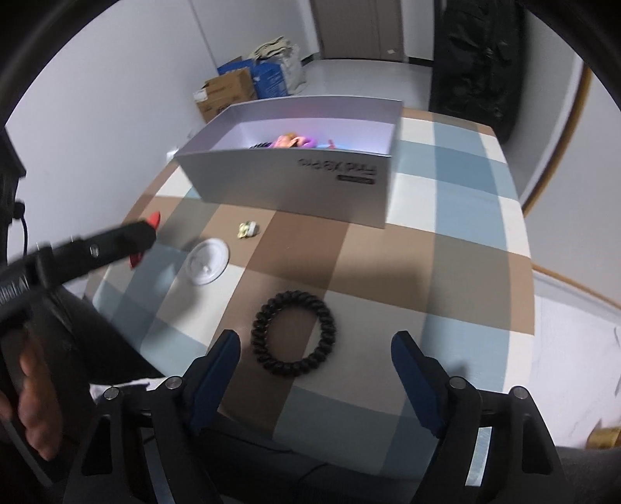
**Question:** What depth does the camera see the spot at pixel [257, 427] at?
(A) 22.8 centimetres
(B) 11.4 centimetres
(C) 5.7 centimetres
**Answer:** (B)

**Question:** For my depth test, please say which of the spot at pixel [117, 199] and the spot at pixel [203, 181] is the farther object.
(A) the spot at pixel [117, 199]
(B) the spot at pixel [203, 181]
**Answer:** (A)

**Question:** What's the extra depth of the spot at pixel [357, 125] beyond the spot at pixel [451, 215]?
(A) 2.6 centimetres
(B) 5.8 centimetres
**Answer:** (A)

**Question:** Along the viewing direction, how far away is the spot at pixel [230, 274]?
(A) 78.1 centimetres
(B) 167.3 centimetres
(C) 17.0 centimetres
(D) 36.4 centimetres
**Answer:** (C)

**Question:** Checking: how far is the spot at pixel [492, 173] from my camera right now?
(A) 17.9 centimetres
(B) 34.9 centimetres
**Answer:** (A)

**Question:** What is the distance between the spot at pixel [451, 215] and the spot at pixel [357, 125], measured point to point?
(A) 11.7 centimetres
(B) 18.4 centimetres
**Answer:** (A)

